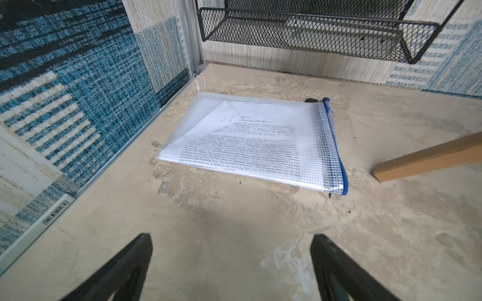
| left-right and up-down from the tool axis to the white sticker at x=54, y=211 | 20.9 cm to the left, 6.5 cm down |
